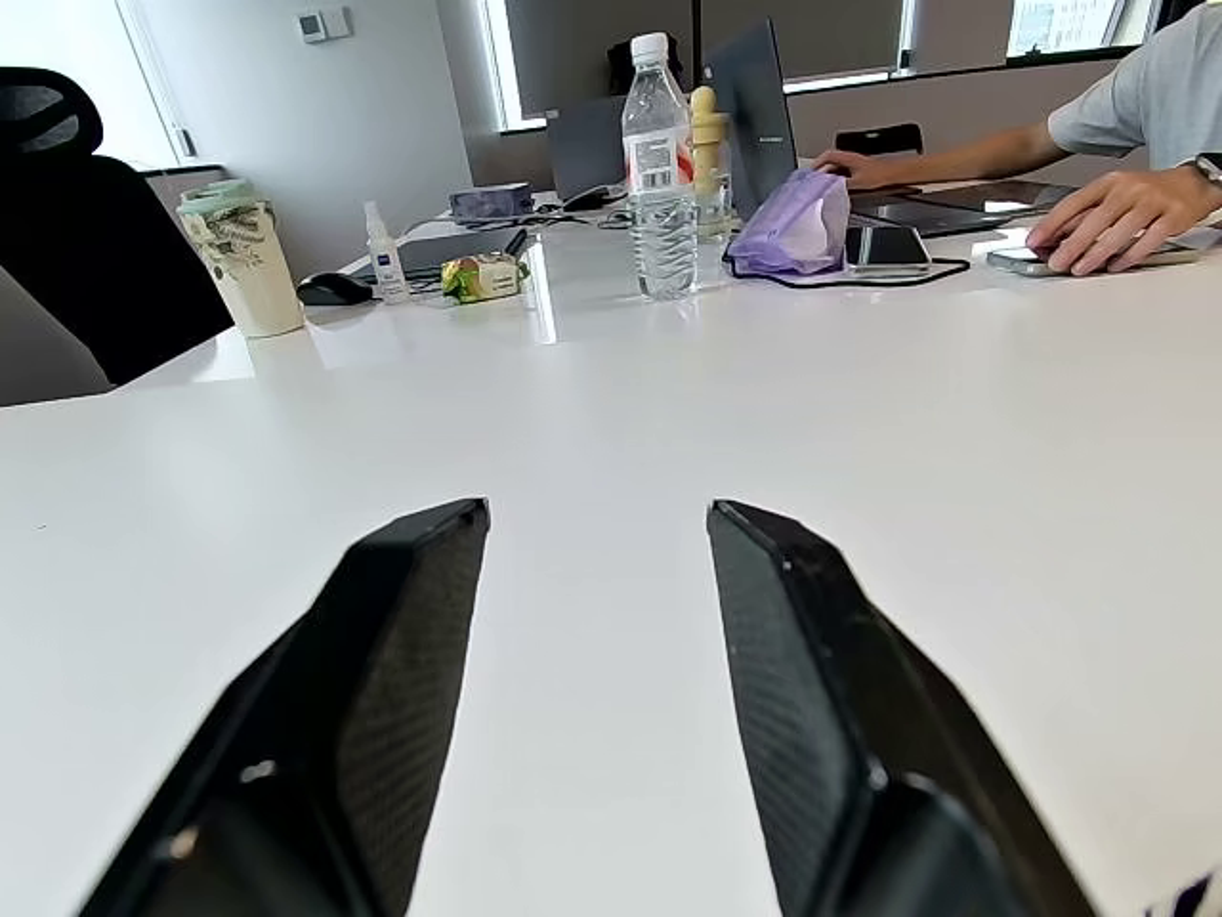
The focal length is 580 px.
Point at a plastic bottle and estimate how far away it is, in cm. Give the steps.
Pixel: (655, 113)
Edges: (629, 169), (692, 164)
Size in pixels = √((692 - 629)² + (169 - 164)²) = 63 px
True size ≈ 6.1 cm
Distance = focal length × true size / size in pixels = 580 × 6.1 / 63 = 56.2 cm
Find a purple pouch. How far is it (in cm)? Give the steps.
Pixel: (795, 234)
Edges: (749, 221), (846, 221)
Size in pixels = 846 - 749 = 97 px
True size ≈ 10.9 cm
Distance = focal length × true size / size in pixels = 580 × 10.9 / 97 = 65.2 cm
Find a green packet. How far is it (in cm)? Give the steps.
Pixel: (482, 277)
Edges: (441, 284), (528, 271)
Size in pixels = √((528 - 441)² + (284 - 271)²) = 88 px
True size ≈ 10.7 cm
Distance = focal length × true size / size in pixels = 580 × 10.7 / 88 = 70.5 cm
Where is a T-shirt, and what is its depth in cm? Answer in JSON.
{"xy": [1159, 100], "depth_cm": 77.9}
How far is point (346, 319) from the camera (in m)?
0.700
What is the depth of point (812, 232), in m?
0.623
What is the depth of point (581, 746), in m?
0.187
